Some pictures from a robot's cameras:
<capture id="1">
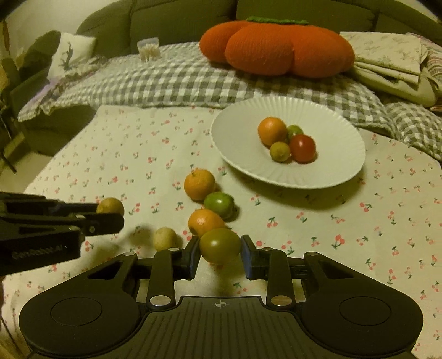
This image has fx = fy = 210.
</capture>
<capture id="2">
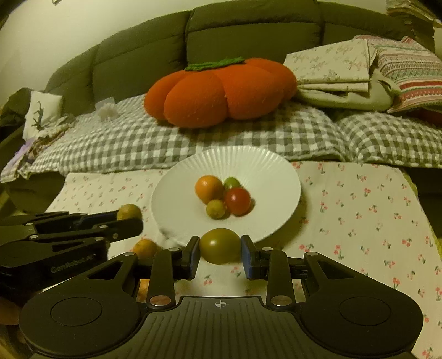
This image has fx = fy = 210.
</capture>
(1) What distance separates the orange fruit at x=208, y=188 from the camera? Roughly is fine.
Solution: It's 29 cm away.
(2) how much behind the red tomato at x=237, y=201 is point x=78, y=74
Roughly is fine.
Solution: Point x=78, y=74 sits 57 cm further back.
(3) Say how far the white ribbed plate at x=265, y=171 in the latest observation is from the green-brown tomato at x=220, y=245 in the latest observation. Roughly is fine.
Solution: 21 cm
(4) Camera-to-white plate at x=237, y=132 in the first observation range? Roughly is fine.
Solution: It's about 28 cm away.
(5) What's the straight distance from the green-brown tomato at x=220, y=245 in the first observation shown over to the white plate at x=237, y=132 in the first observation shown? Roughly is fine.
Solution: It's about 20 cm.
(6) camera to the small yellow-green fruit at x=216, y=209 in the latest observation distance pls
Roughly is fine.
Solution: Close to 28 cm.
